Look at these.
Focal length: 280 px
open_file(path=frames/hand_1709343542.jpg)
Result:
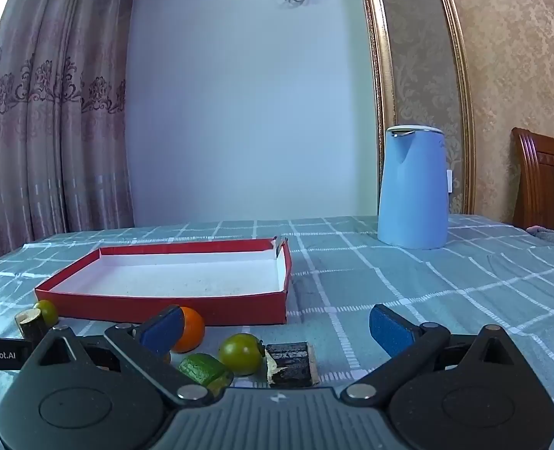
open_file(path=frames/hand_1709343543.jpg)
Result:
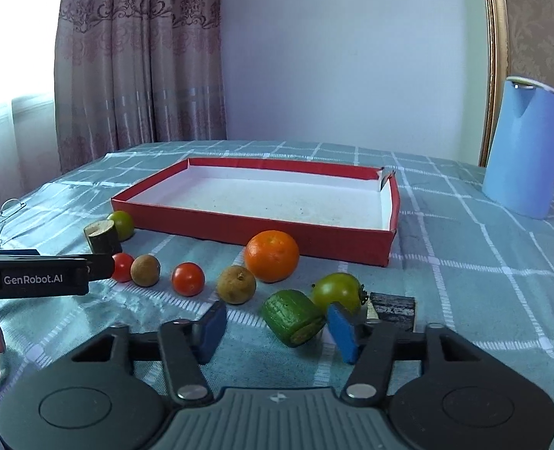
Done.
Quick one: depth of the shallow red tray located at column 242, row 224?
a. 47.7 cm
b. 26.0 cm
b
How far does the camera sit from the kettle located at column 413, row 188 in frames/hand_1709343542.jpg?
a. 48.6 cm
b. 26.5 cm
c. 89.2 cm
a
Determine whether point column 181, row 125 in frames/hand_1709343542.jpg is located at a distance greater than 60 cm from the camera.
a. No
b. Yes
b
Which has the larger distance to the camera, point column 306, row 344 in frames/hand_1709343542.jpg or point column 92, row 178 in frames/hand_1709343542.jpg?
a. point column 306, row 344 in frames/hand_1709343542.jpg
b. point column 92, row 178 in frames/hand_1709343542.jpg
b
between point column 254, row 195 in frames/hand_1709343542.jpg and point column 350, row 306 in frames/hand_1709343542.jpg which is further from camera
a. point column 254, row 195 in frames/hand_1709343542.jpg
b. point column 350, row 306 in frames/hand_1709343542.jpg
a
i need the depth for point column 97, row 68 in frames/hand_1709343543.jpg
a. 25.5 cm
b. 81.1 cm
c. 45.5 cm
b
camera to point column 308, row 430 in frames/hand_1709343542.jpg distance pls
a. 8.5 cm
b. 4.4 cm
b
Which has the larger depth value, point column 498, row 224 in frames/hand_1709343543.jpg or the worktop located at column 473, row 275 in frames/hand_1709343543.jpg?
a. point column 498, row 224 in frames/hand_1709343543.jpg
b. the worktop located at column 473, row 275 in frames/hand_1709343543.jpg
a
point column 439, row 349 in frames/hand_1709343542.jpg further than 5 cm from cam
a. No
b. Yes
b
